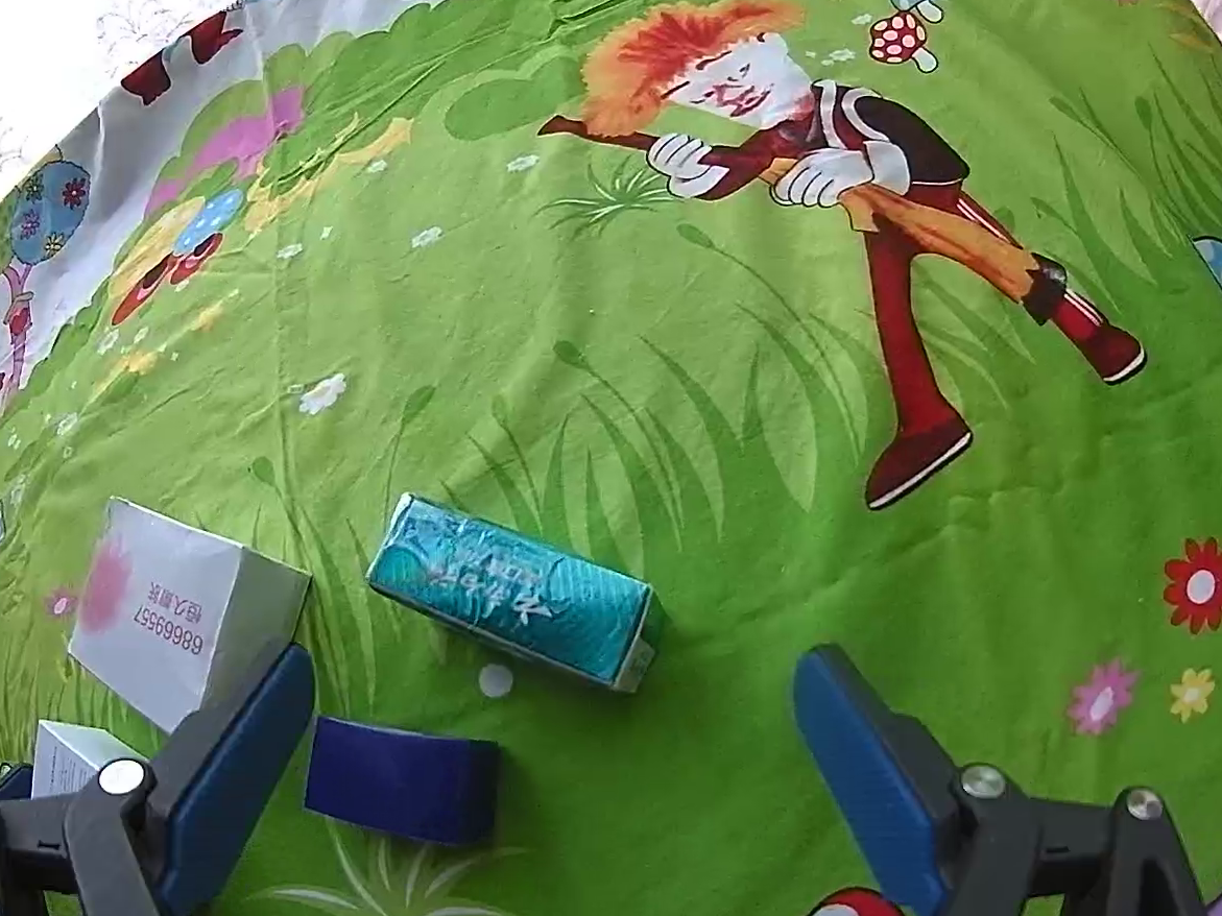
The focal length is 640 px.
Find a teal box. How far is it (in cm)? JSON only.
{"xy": [484, 580], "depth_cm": 14.7}
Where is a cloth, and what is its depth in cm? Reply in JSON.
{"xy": [386, 246], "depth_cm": 25.1}
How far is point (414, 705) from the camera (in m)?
0.175
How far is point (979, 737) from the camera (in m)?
0.126
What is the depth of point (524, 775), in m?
0.158
